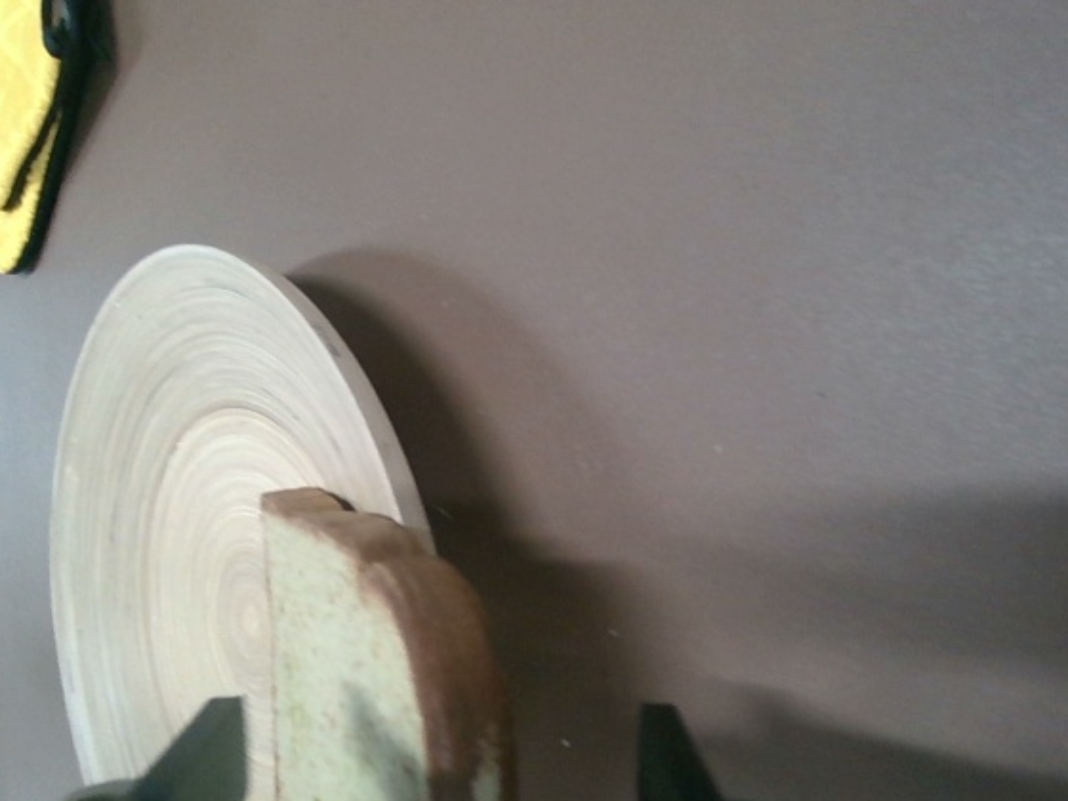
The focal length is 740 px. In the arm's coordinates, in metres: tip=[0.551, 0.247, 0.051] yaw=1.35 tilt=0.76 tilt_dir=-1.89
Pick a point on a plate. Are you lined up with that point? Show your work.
Plate: pixel (166, 496)
Spot straight below the gripper: (448, 729)
Gap right in the picture: about -0.229 m
Gap up in the picture: about 0.036 m
Picture right, in the arm's axes = (cos(yaw), sin(yaw)) = (cos(1.35), sin(1.35)) = (0.219, 0.976)
Picture up, in the arm's axes = (-sin(yaw), cos(yaw)) = (-0.976, 0.219)
Move = gap right * picture right + gap up * picture up = -0.229 * (0.219, 0.976) + 0.036 * (-0.976, 0.219) = (-0.085, -0.216) m
Goal = tip + move = (0.551, 0.247) + (-0.085, -0.216) = (0.466, 0.031) m
Length of the move = sqrt((-0.085)^2 + (-0.216)^2) = 0.232 m
Lined up (within 0.02 m)? 0.232 >= 0.02, so no
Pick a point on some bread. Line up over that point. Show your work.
Bread: pixel (359, 651)
Spot straight below the gripper: (448, 729)
Gap right in the picture: about -0.016 m
Gap up in the picture: about 0.017 m
Picture right, in the arm's axes = (cos(yaw), sin(yaw)) = (cos(1.35), sin(1.35)) = (0.219, 0.976)
Picture up, in the arm's axes = (-sin(yaw), cos(yaw)) = (-0.976, 0.219)
Move = gap right * picture right + gap up * picture up = -0.016 * (0.219, 0.976) + 0.017 * (-0.976, 0.219) = (-0.020, -0.012) m
Goal = tip + move = (0.551, 0.247) + (-0.020, -0.012) = (0.531, 0.235) m
Length of the move = sqrt((-0.020)^2 + (-0.012)^2) = 0.023 m
Lined up to begin with (within 0.02 m)? 0.023 >= 0.02, so no
